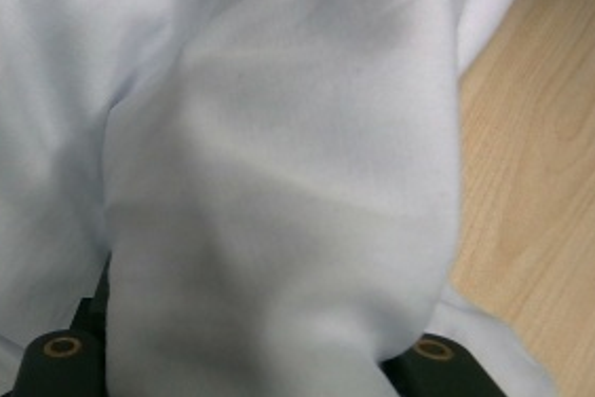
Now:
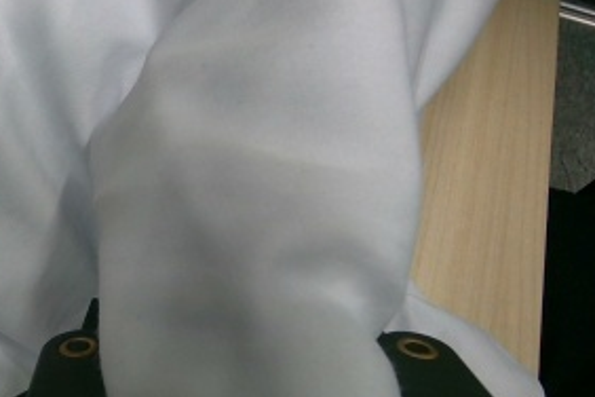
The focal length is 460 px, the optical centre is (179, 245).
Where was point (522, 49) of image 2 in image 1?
out of view
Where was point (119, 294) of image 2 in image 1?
moved
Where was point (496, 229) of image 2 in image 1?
out of view
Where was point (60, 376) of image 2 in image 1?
on the gripper
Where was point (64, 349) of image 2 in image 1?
on the gripper
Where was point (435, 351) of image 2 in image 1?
on the gripper
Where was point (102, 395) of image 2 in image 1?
on the gripper
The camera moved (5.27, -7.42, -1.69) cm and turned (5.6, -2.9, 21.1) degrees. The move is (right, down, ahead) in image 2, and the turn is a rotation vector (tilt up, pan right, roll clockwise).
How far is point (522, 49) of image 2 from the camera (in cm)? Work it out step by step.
In image 1: out of view, so can't triangulate
Depth ≈ 20.5 cm
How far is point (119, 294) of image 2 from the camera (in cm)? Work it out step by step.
In image 1: it moved, so can't triangulate
Depth ≈ 7.6 cm
